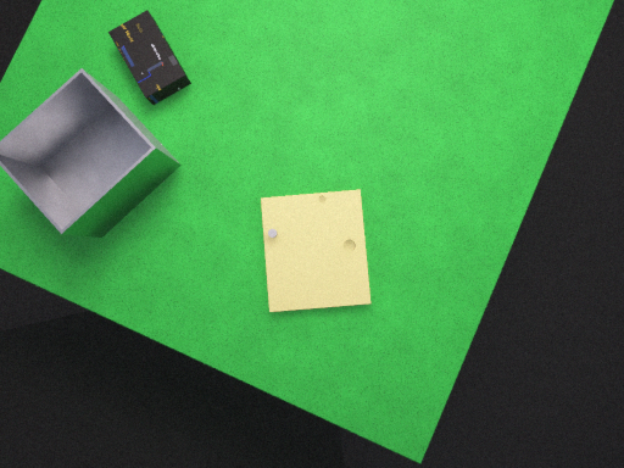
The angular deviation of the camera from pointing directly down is 4°.
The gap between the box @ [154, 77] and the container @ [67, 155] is 4 cm.
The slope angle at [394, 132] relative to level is 0°.
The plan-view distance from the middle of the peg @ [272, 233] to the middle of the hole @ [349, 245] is 13 cm.
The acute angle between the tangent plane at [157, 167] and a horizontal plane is 90°.
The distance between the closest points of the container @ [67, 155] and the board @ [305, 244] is 15 cm.
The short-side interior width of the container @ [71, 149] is 16 cm.
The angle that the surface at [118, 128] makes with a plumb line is 90°.
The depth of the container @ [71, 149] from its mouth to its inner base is 10 cm.
